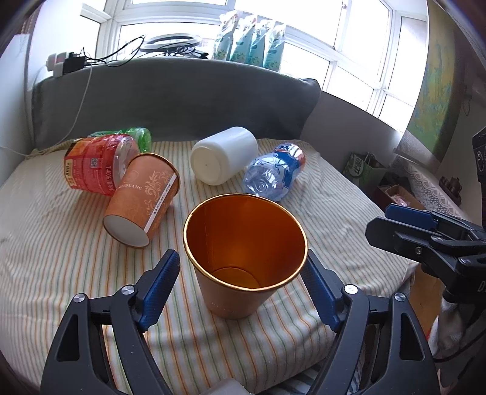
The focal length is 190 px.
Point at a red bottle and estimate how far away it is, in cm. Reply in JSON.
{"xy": [97, 164], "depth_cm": 16.8}
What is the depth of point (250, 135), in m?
0.289
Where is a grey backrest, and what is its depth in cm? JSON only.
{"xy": [182, 100], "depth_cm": 38.0}
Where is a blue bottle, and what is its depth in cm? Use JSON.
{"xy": [273, 179], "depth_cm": 22.7}
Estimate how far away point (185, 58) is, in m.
0.322
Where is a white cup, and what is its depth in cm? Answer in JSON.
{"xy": [223, 159], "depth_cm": 24.2}
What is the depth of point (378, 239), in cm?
8.9
